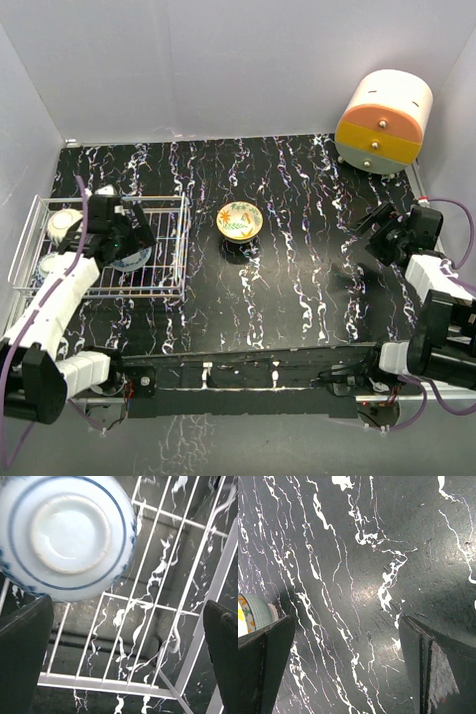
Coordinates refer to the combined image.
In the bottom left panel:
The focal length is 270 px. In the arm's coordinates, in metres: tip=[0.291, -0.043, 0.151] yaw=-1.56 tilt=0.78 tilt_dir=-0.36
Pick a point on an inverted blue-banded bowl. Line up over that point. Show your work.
Inverted blue-banded bowl: pixel (61, 535)
Going straight down, the gripper lands at: (106, 586)
Offset right in the picture ≈ -0.032 m
Offset up in the picture ≈ 0.037 m
Picture right, in the arm's axes = (cos(yaw), sin(yaw)) = (cos(-1.56), sin(-1.56)) = (0.011, -1.000)
Picture up, in the arm's axes = (-sin(yaw), cos(yaw)) = (1.000, 0.011)
Move = offset right × picture right + offset up × picture up = -0.032 × (0.011, -1.000) + 0.037 × (1.000, 0.011) = (0.037, 0.032) m
Goal = tip + move = (0.291, -0.043) + (0.037, 0.032) = (0.328, -0.011) m
Distance to move = √(0.037² + 0.032²) = 0.049 m
Lined up already (within 0.02 m)? 0.049 ≥ 0.02, so no
